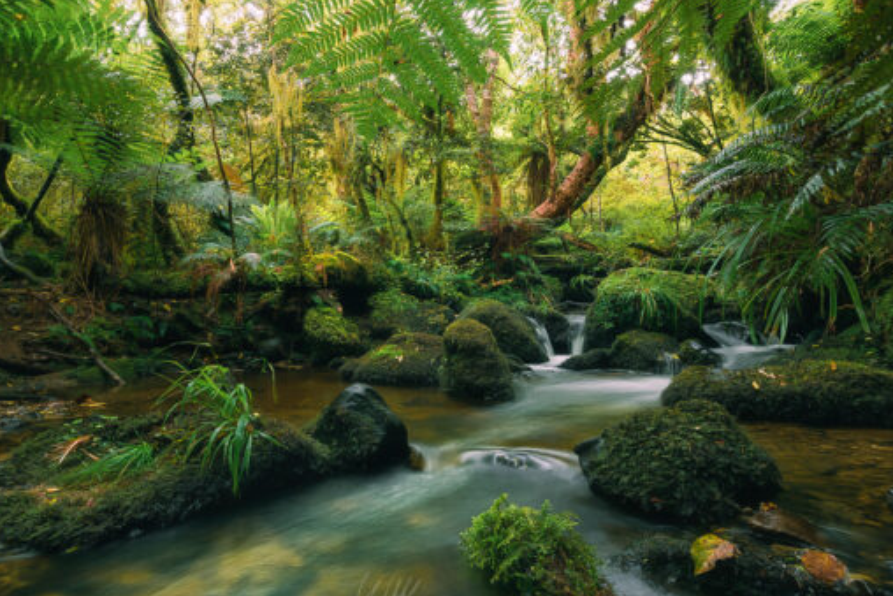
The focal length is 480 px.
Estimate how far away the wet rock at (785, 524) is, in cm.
202.0
